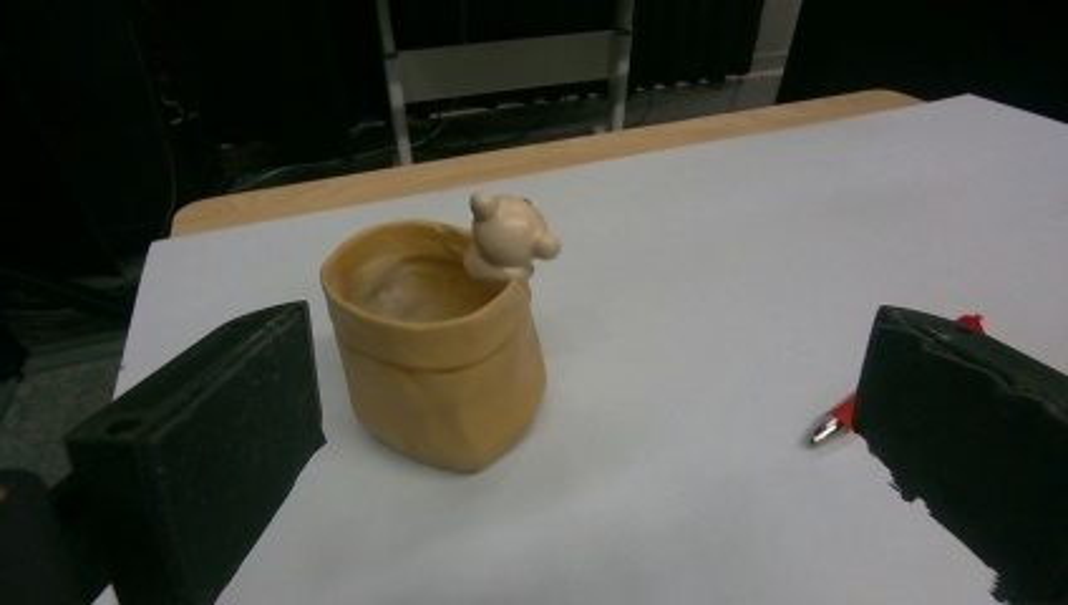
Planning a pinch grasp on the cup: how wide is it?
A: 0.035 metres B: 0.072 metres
B

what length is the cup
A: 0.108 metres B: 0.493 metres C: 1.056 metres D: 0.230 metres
A

